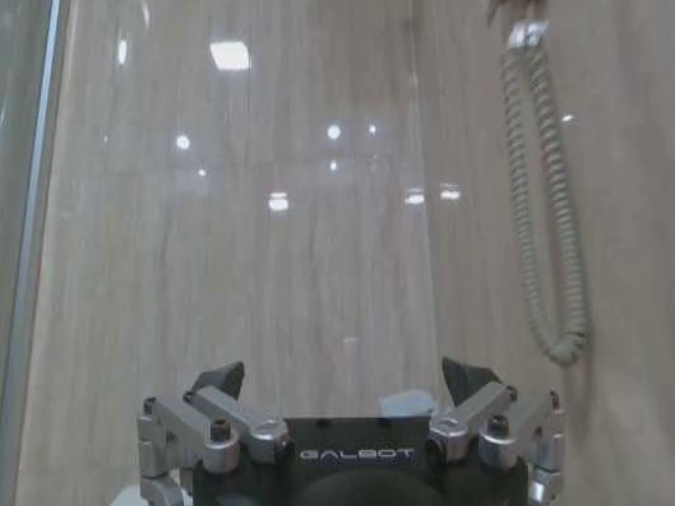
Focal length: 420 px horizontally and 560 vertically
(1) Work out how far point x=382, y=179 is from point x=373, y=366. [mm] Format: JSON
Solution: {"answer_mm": 281}
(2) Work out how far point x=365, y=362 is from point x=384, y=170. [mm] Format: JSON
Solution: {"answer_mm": 293}
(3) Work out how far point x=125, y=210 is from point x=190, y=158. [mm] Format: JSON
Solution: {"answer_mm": 164}
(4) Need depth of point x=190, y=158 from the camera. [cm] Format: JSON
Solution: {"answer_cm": 88.9}
